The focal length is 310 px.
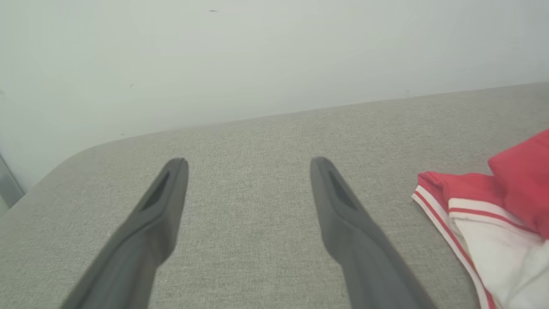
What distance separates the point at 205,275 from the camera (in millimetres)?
248

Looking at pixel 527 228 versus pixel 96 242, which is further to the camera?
pixel 96 242

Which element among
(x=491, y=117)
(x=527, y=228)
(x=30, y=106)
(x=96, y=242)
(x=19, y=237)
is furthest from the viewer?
(x=30, y=106)

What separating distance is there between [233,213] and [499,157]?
0.751ft

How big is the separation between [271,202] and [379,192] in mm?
103

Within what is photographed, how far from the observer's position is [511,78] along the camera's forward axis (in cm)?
65.5

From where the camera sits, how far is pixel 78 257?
28.5cm

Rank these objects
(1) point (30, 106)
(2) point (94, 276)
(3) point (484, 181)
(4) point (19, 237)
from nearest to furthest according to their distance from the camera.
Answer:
(2) point (94, 276), (3) point (484, 181), (4) point (19, 237), (1) point (30, 106)

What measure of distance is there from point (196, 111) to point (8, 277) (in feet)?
1.549

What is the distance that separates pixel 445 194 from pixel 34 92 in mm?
826

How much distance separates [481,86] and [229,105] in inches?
21.34

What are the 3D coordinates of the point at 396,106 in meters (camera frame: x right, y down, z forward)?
(0.183, -0.071, 0.467)

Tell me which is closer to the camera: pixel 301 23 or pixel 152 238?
pixel 152 238

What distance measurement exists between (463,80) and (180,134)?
587 millimetres

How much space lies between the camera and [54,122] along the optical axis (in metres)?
0.713

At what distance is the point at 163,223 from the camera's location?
84 mm

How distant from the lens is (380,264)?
0.068 meters

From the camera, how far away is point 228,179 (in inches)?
13.93

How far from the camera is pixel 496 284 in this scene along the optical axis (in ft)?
0.651

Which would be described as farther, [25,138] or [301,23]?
[25,138]

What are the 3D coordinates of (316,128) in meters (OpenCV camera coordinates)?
(0.059, -0.037, 0.441)

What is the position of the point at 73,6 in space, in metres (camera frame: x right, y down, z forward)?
(-0.399, -0.294, 0.580)

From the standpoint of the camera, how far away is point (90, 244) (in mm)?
296
